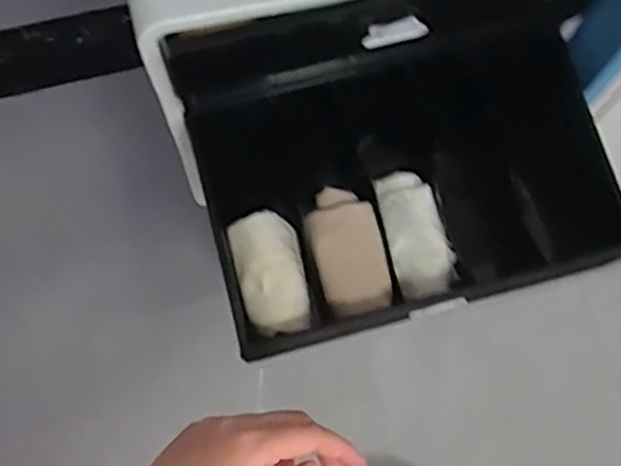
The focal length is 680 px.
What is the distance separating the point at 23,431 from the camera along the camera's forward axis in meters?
1.226

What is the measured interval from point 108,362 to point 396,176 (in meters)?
0.912

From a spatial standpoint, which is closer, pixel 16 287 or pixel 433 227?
pixel 433 227

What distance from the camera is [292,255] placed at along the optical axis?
0.533m

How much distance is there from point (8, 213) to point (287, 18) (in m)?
1.158

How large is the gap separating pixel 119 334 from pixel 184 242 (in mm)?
218

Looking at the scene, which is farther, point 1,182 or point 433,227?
point 1,182

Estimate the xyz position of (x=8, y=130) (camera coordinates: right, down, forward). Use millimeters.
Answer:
(-642, -217, 1437)

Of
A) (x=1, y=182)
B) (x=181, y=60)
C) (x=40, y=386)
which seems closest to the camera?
(x=181, y=60)

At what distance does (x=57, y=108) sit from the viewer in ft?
4.727

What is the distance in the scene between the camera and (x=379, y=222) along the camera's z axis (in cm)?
54.3

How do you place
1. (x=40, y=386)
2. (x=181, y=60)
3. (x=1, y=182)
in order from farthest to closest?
(x=1, y=182) → (x=40, y=386) → (x=181, y=60)

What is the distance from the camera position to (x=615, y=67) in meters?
0.545

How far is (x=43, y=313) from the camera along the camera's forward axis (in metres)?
1.326

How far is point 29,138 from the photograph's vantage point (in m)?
1.444

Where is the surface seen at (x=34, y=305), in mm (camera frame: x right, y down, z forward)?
(-543, 143, 1330)

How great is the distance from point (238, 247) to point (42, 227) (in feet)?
3.280

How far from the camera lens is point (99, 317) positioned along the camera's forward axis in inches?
51.85

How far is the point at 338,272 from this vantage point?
533mm

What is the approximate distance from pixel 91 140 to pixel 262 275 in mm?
1045

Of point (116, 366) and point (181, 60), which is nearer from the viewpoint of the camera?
point (181, 60)

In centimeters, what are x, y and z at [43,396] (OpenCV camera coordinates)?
(-49.8, 30.5, 125.7)

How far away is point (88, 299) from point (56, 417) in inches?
9.05
